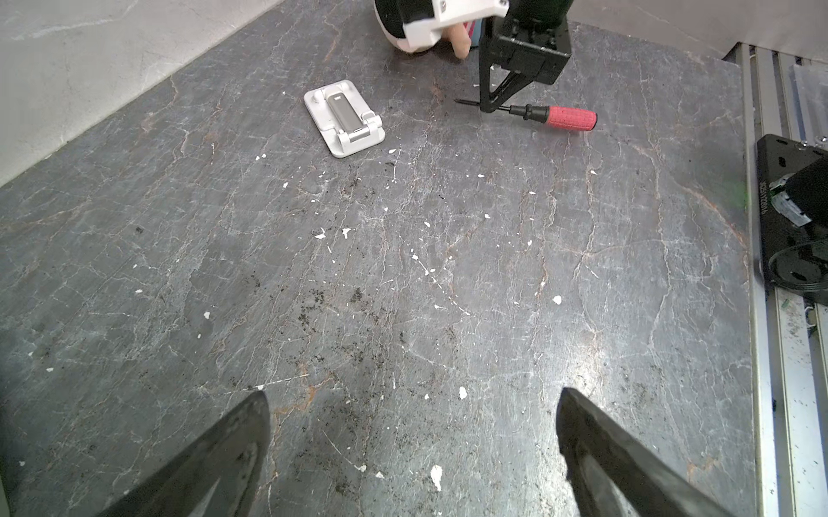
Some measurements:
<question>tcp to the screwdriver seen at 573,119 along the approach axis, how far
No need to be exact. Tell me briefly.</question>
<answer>About 30 cm.</answer>
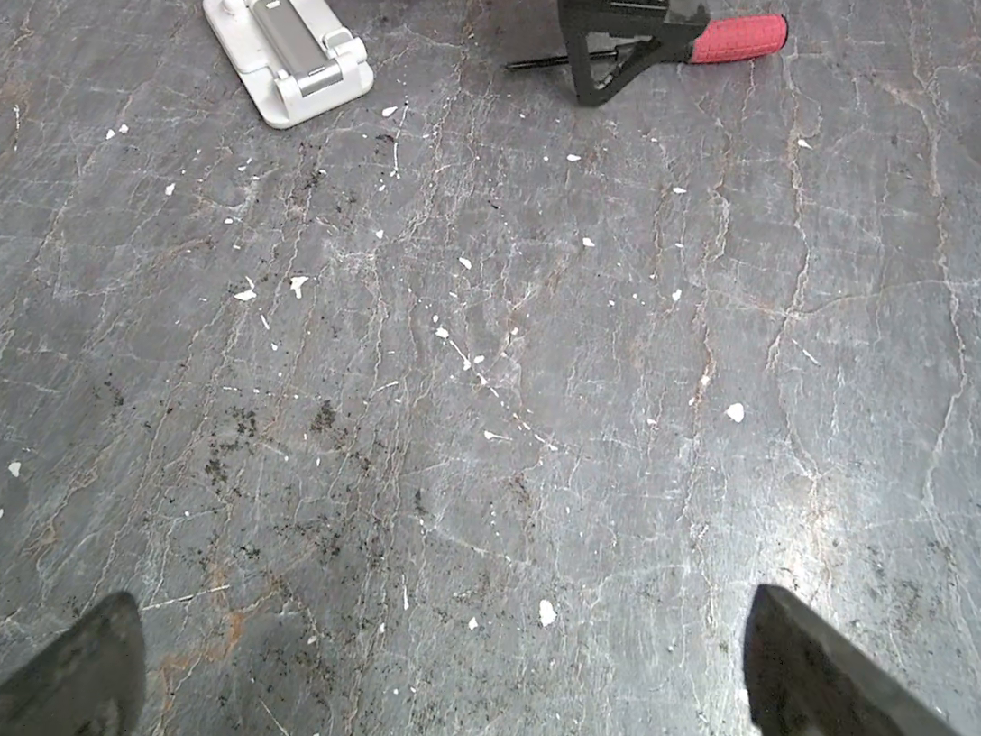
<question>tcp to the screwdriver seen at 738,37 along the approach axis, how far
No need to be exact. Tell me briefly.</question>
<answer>About 31 cm.</answer>
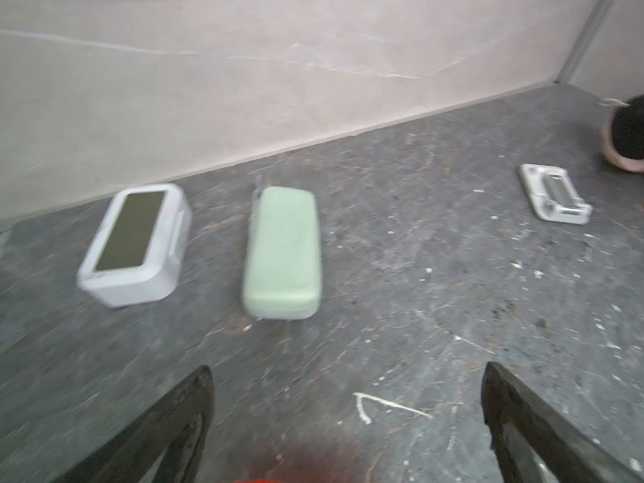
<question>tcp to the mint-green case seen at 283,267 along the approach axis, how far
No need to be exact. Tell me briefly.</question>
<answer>About 17 cm.</answer>
